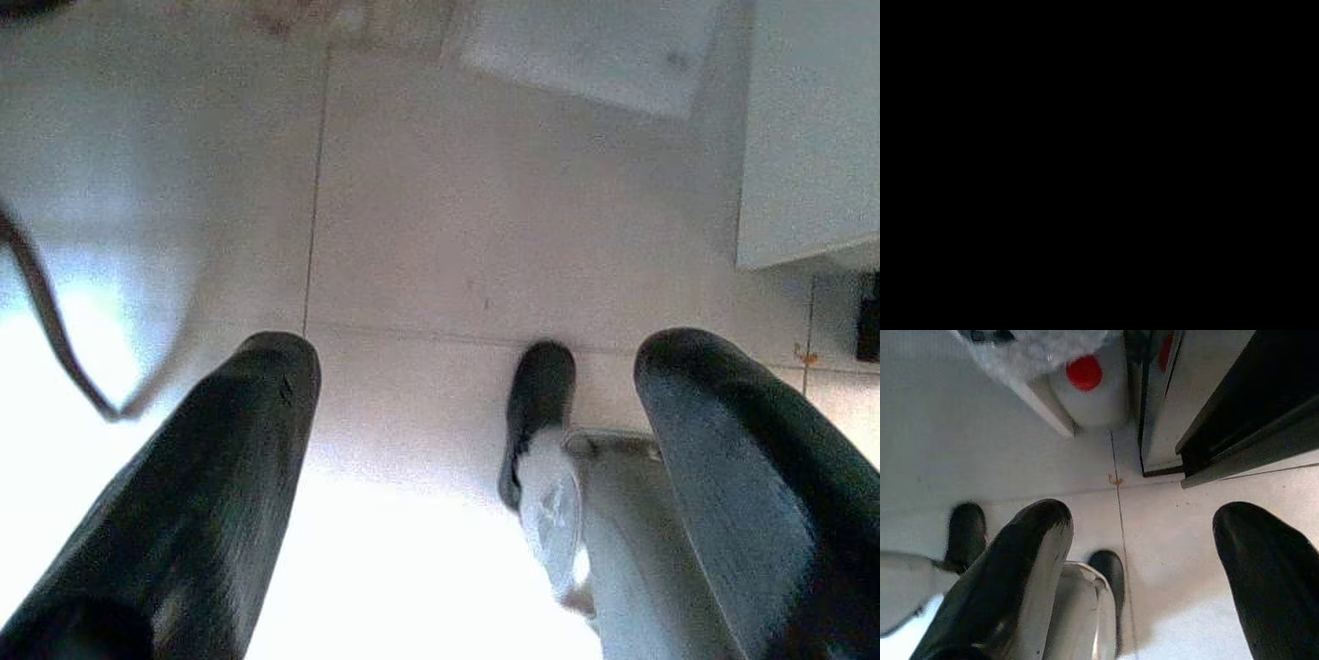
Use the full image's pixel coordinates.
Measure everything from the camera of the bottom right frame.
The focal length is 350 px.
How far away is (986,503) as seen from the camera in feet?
2.135

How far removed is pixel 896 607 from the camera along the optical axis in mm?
400

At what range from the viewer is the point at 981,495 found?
2.134 ft

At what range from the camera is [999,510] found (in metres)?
0.649

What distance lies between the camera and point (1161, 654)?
0.613 metres

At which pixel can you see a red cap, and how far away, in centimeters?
(1092, 386), 41.9 centimeters

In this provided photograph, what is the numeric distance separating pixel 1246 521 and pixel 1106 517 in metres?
0.547

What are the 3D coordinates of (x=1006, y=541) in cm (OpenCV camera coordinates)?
(-2.0, 1.0, 7.4)

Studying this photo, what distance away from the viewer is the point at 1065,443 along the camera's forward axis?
64.0cm

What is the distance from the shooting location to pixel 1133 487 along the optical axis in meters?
0.629

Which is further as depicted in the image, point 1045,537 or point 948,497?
point 948,497

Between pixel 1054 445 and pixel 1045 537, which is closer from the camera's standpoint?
pixel 1045 537

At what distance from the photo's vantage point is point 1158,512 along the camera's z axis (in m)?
0.623

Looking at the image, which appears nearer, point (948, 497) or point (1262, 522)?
point (1262, 522)

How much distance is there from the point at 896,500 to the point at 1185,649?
0.594m

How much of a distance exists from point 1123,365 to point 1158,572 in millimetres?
369

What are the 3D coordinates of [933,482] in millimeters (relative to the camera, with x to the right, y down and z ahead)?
(-310, -23, 656)

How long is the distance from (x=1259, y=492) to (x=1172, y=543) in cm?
18.1
